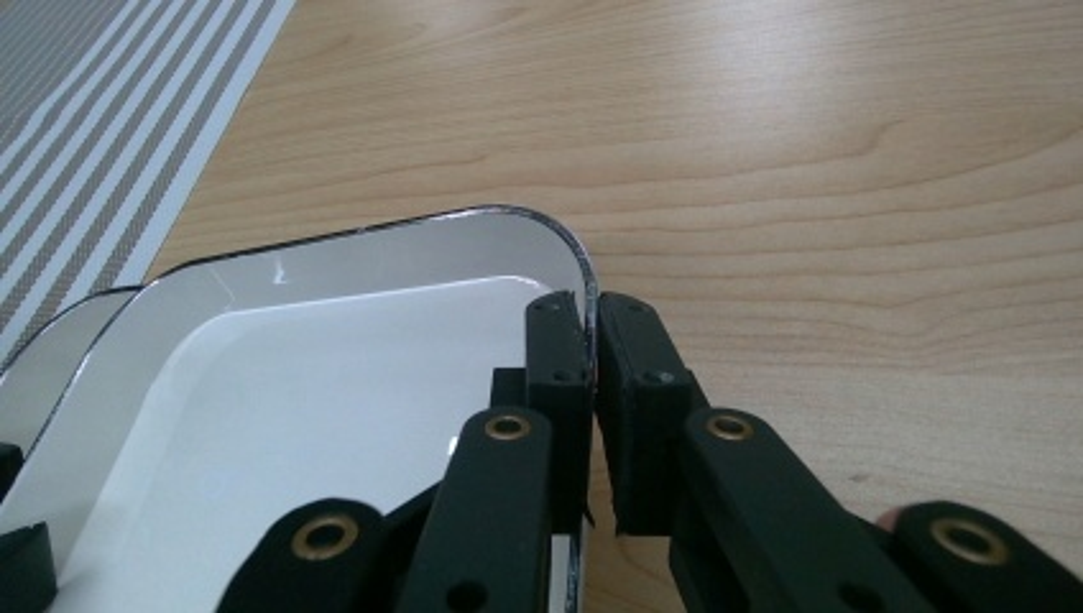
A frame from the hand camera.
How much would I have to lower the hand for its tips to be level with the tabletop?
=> approximately 4.0 cm
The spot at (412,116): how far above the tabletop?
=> approximately 0.0 cm
